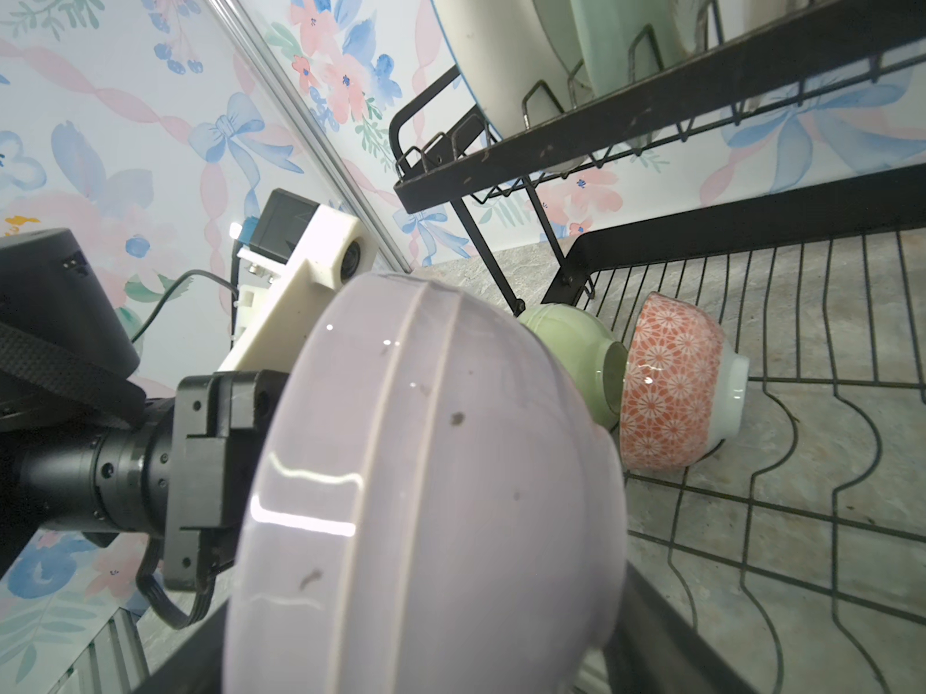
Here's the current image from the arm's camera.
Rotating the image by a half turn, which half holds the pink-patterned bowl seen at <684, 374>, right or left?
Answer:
Left.
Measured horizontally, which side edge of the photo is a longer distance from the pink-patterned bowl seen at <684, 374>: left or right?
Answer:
Left.
